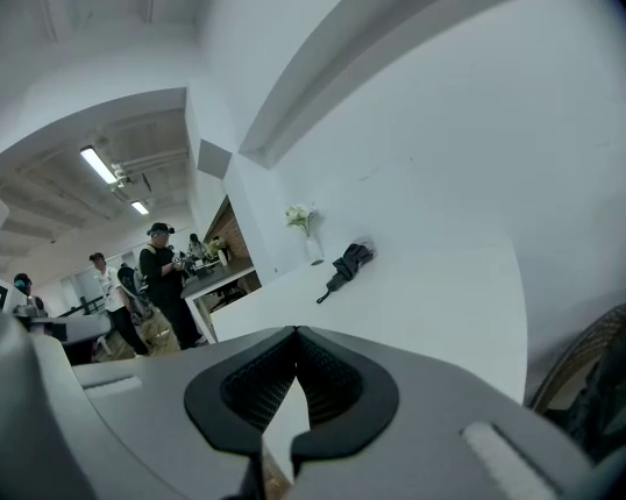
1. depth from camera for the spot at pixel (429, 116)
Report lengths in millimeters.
Around 348 millimeters
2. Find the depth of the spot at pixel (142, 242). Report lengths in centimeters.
Around 397.8 centimeters
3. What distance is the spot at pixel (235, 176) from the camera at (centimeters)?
Around 93.9 centimeters
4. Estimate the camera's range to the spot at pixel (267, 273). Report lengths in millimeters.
Around 1119 millimeters
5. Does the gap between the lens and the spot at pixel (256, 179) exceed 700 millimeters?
Yes
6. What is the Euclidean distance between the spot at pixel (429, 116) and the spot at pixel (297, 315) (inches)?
Around 24.7 inches
